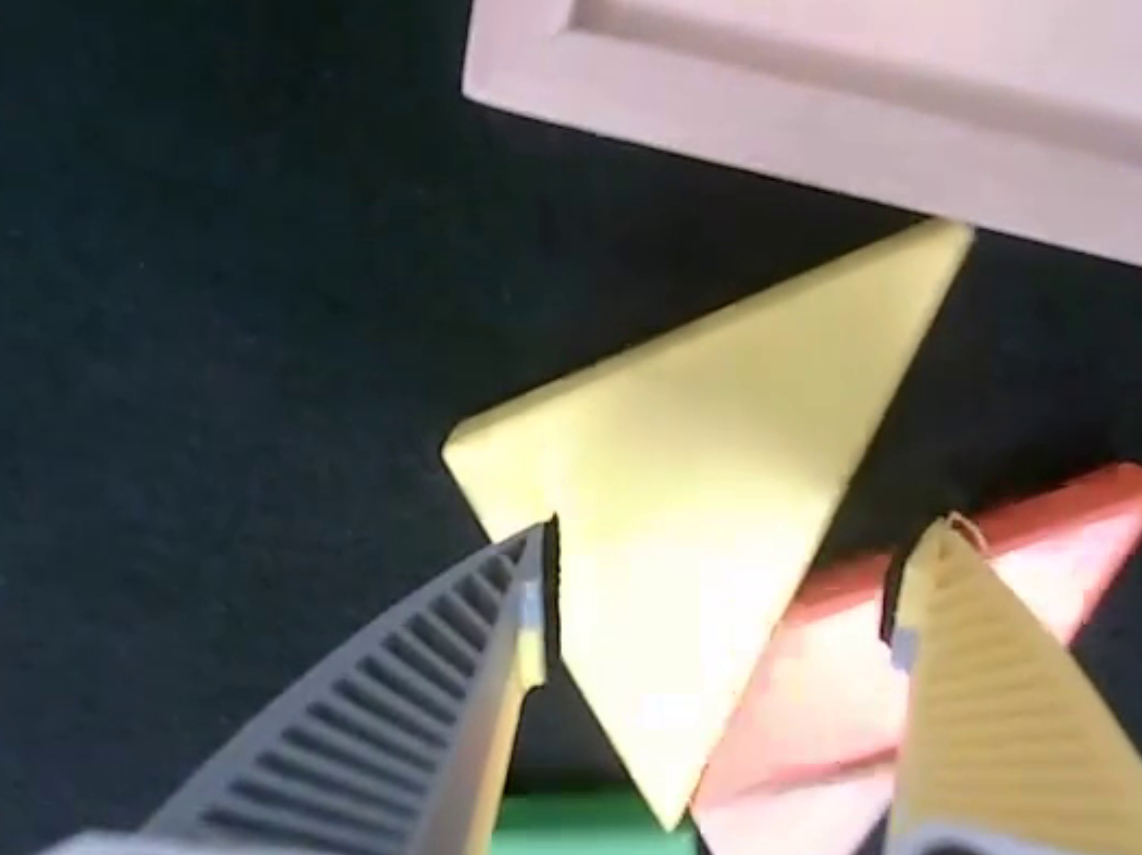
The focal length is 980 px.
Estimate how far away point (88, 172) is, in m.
0.118
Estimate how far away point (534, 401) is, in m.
0.123
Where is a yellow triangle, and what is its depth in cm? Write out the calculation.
Location: (697, 457)
Opposite edges: (542, 389), (823, 531)
Apparent size = √((823 − 542)² + (531 − 389)²) = 315 px
Real size ≈ 4.0 cm
Depth = focal length × real size / apparent size = 980 × 4.0 / 315 = 12.4 cm
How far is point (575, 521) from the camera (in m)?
0.127
